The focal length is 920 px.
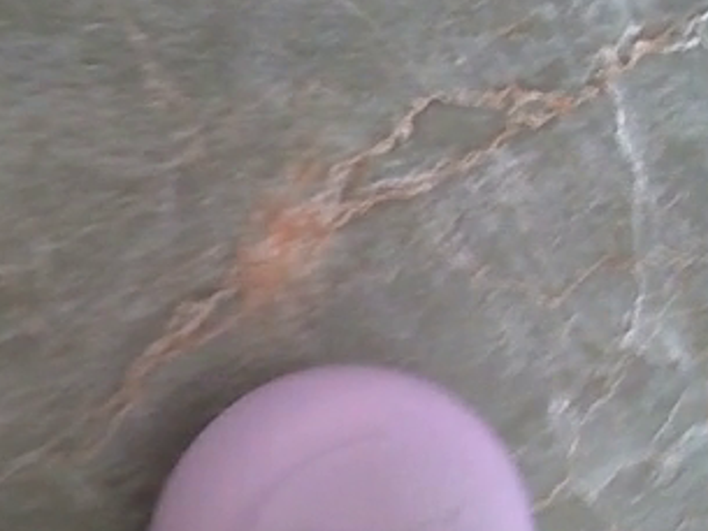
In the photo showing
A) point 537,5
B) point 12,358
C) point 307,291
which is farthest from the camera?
point 537,5

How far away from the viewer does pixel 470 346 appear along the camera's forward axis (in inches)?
5.25

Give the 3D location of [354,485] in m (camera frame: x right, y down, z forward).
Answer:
(0.000, 0.025, 0.103)

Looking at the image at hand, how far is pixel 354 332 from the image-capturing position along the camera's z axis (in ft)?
0.404

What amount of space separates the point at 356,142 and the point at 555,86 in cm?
3.6

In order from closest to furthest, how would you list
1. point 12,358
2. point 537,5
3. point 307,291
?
point 12,358 < point 307,291 < point 537,5

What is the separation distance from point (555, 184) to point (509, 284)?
1.7 centimetres

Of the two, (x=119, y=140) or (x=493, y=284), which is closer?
(x=119, y=140)

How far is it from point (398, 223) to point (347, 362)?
20mm

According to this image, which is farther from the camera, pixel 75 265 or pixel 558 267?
pixel 558 267

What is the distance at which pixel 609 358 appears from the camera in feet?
0.484

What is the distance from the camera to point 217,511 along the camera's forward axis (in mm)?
99

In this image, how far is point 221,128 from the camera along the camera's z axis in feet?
0.374

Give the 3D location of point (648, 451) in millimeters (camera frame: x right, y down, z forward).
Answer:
(46, 30, 151)

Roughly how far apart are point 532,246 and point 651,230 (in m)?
0.024

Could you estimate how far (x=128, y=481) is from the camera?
0.105 metres

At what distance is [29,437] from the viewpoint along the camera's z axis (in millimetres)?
99

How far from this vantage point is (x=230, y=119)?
115mm

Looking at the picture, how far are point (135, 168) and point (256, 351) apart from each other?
27mm

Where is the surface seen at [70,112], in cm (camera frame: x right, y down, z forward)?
(-3.3, -1.8, 10.4)

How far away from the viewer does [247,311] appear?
11.5 centimetres

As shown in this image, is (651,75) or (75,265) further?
(651,75)

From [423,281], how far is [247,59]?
3.8 centimetres
